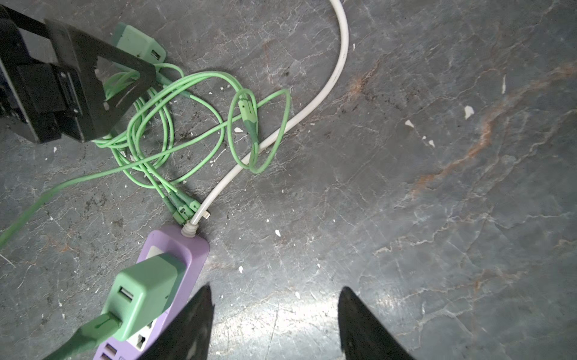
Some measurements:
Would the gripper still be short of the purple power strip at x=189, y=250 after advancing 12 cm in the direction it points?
No

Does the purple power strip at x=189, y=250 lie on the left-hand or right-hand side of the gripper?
Left

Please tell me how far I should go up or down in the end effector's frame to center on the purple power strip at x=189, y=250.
4.5 cm down

